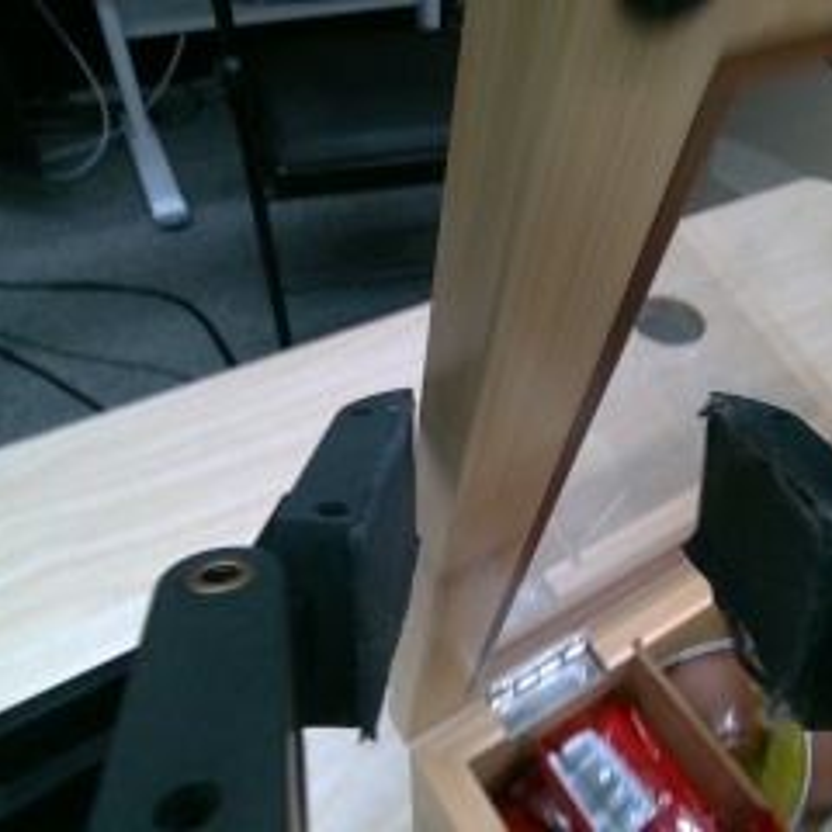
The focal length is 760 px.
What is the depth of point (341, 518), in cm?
7.3
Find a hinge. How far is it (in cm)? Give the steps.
Position in the image: (556, 674)
Opposite edges: (496, 715), (591, 652)
Size in the image = √((591 - 496)² + (715 - 652)²) = 114 px
True size ≈ 3.7 cm
Depth = focal length · true size / size in the image = 760 · 3.7 / 114 = 24.7 cm
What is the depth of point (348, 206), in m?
1.690
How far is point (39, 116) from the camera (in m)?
1.824
